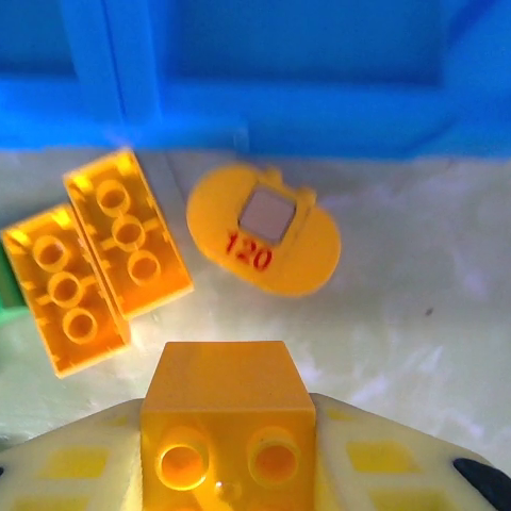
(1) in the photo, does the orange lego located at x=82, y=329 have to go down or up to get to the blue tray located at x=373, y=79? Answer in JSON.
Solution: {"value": "up"}
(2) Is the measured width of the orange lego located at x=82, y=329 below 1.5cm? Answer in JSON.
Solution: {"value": false}
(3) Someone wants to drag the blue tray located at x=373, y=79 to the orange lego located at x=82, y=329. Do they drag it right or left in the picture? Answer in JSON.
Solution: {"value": "left"}
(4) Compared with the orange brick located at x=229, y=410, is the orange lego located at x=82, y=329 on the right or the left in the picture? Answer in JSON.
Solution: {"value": "left"}
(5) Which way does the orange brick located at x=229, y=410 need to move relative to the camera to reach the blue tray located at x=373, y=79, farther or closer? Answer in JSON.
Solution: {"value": "farther"}
